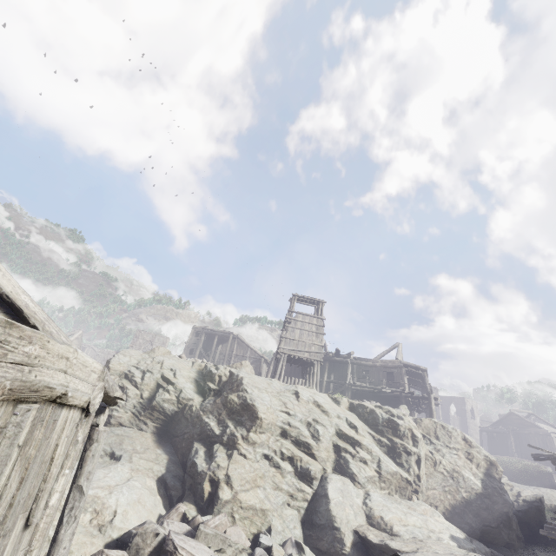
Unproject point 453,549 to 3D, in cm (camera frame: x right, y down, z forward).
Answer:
(543, 842, 862)

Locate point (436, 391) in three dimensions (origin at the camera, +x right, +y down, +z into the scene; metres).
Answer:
(30.40, 21.74, 53.31)

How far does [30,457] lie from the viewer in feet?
13.3

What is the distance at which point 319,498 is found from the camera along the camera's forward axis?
10.9 metres

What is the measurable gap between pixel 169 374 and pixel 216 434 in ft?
14.8

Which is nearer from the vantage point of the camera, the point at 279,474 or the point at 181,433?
the point at 279,474

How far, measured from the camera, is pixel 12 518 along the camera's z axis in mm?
3893

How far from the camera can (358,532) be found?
9.43m

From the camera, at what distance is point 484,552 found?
12047 millimetres

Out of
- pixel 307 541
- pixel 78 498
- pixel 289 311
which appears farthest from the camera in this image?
pixel 289 311

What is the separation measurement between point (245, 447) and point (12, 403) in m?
9.64

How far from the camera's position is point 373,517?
1019 cm

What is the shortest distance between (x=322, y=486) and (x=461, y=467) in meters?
9.30

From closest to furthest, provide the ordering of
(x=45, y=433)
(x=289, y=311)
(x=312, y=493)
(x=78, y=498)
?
(x=45, y=433) → (x=78, y=498) → (x=312, y=493) → (x=289, y=311)

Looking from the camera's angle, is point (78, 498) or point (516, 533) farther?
point (516, 533)

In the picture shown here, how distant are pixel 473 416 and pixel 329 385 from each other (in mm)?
57473

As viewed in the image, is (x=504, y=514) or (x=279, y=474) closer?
(x=279, y=474)

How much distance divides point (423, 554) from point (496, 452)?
61720 millimetres

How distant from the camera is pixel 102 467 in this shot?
1055 cm

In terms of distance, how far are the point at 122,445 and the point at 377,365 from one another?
77.7ft

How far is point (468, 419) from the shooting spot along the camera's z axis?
62.8 meters

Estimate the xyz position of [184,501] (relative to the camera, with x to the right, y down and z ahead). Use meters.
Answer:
(-3.34, 7.99, 9.93)

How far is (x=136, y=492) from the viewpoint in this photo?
31.9 ft
